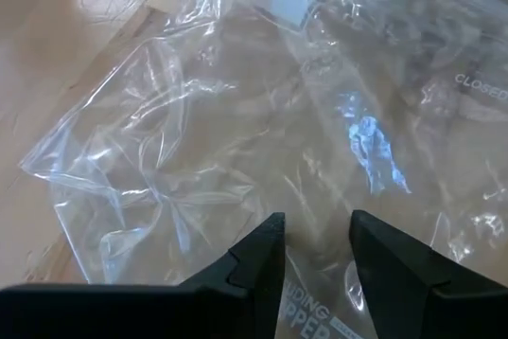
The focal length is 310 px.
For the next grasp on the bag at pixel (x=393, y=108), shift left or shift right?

right

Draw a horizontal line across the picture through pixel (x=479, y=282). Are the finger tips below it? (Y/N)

N

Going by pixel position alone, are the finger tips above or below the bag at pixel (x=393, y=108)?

below

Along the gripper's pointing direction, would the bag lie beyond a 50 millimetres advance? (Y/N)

N

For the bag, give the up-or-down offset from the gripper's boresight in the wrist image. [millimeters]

38 up

